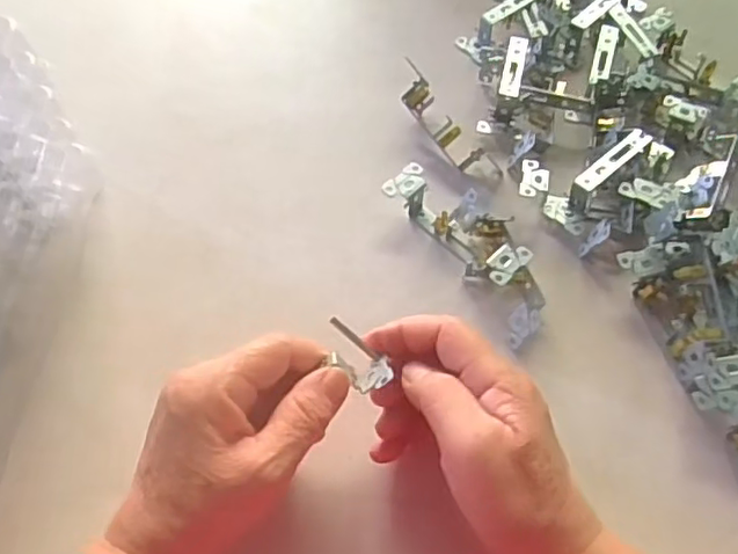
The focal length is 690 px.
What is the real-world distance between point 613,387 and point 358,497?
168 mm

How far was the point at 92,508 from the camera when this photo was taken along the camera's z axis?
373 mm

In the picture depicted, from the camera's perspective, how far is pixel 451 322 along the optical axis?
35.1 centimetres

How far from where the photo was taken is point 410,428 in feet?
1.24

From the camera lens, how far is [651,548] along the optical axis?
366 mm

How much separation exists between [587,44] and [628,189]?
0.530ft

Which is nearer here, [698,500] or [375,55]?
[698,500]

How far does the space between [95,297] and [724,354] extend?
1.264ft

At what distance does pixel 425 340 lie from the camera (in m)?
0.36

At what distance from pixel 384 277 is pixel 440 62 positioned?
200mm

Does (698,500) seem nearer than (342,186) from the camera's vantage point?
Yes

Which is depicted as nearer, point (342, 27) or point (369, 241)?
point (369, 241)

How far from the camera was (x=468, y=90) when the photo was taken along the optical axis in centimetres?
52.8

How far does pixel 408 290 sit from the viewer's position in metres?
0.44

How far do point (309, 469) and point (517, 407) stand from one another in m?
0.12

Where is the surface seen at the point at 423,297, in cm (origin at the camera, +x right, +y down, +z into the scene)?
(3.5, 1.3, 44.1)

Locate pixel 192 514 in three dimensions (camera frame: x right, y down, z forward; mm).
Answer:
(-78, 105, 308)

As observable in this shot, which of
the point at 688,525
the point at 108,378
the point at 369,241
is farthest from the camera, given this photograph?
the point at 369,241

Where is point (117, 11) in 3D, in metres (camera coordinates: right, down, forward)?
(-0.208, -0.220, 0.577)

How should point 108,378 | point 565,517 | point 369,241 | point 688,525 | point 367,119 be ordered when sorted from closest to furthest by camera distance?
1. point 565,517
2. point 688,525
3. point 108,378
4. point 369,241
5. point 367,119

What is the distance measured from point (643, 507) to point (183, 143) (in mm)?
386

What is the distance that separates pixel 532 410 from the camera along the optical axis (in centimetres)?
32.4

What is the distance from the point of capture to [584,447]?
1.309 feet
